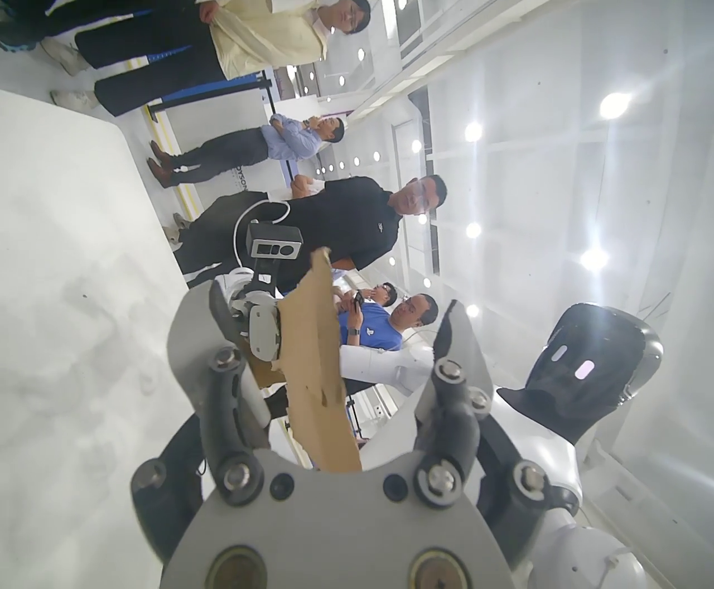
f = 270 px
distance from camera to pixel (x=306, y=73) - 488.5 centimetres
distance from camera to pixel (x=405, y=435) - 49.7 centimetres
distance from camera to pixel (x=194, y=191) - 296.2 centimetres
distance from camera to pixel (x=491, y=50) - 273.8 centimetres
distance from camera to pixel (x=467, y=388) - 8.2 centimetres
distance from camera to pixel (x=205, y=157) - 217.2 centimetres
